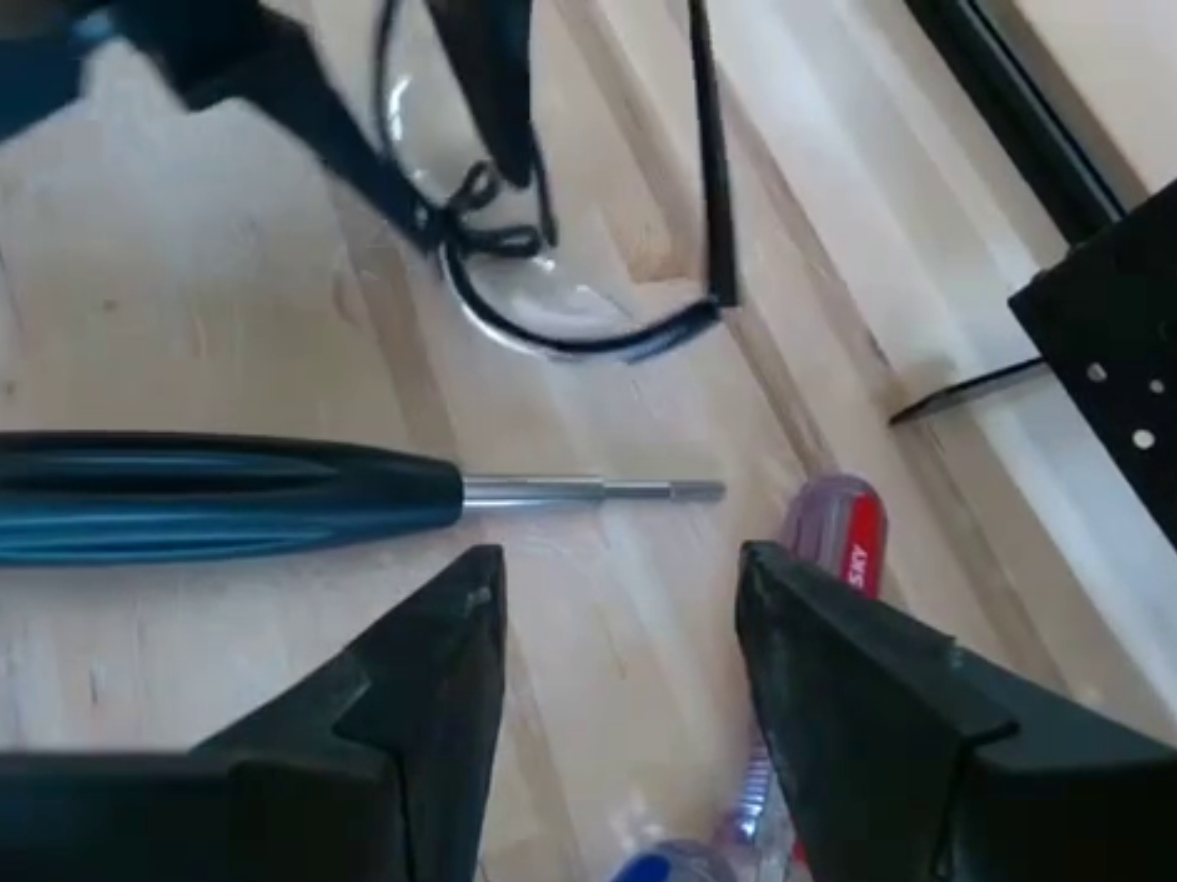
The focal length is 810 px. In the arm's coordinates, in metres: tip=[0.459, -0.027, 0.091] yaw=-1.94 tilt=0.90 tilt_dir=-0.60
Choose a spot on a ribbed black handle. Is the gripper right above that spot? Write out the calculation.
Ribbed black handle: at (78, 498)
Where the gripper would land: (472, 713)
Offset right in the picture ≈ -0.086 m
Offset up in the picture ≈ 0.029 m
Picture right, in the arm's axes = (cos(yaw), sin(yaw)) = (cos(-1.94), sin(-1.94)) = (-0.361, -0.933)
Picture up, in the arm's axes = (-sin(yaw), cos(yaw)) = (0.933, -0.361)
Move = offset right × picture right + offset up × picture up = -0.086 × (-0.361, -0.933) + 0.029 × (0.933, -0.361) = (0.058, 0.070) m
Target = tip + move = (0.459, -0.027) + (0.058, 0.070) = (0.517, 0.043) m
Length of the move = √(0.058² + 0.070²) = 0.091 m
Lined up (within 0.02 m)? 0.091 ≥ 0.02, so no
